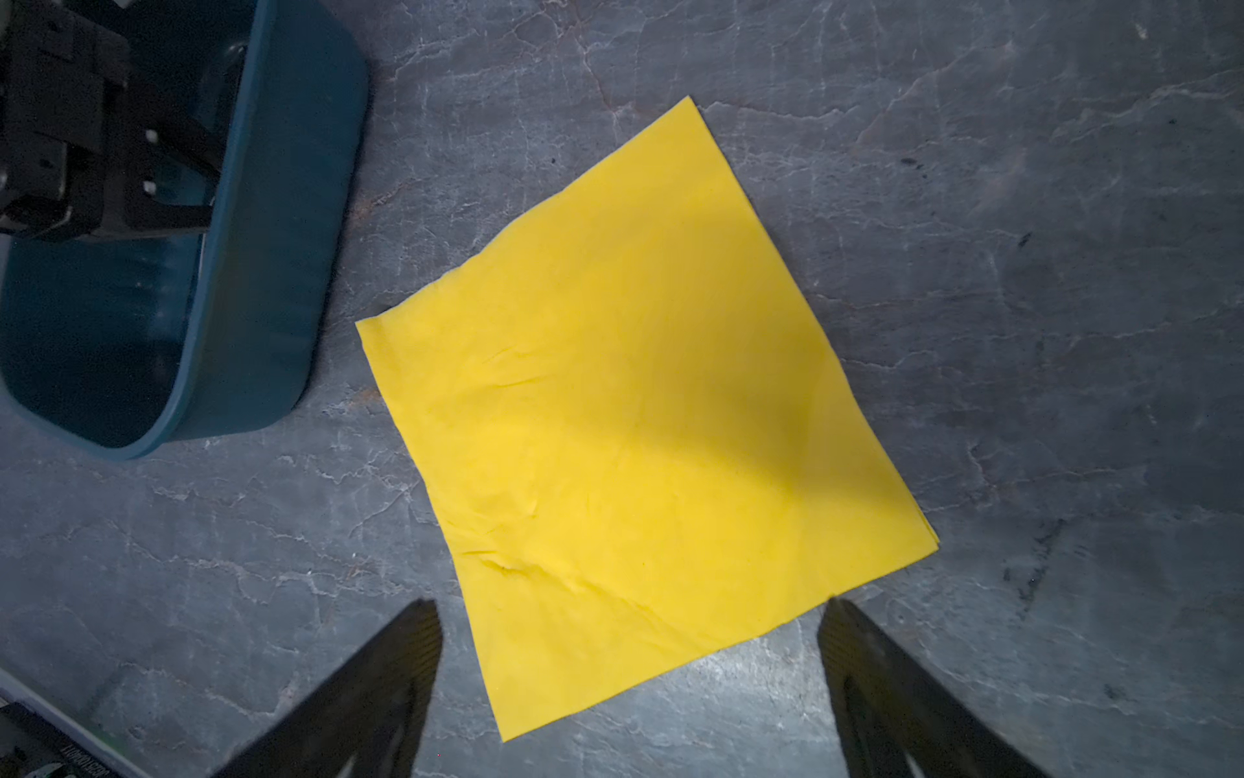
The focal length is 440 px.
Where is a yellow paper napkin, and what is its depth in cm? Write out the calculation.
Position in the image: (667, 490)
Endpoints: (498, 235), (724, 647)
Apparent span = √((724 − 498)² + (647 − 235)²) = 470 px
True span ≈ 20.2 cm
Distance = focal length × true span / apparent span = 440 × 20.2 / 470 = 18.9 cm
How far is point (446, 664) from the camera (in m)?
0.216
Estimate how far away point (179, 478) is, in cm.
28.1
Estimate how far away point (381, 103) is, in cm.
25.1
